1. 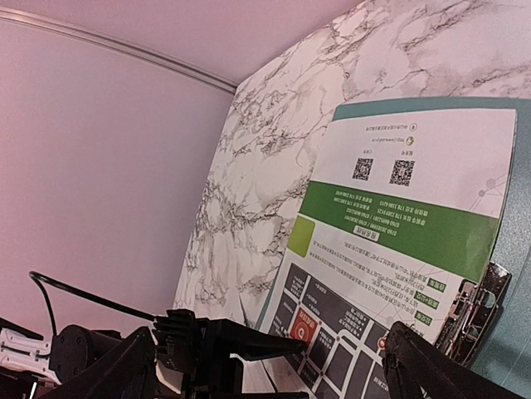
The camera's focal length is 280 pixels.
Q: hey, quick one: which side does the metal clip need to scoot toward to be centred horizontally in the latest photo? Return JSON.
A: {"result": "left"}
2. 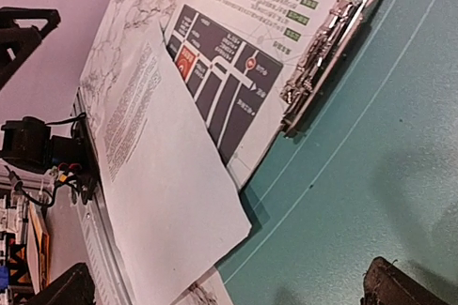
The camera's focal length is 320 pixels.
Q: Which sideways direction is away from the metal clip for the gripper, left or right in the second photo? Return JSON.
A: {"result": "left"}
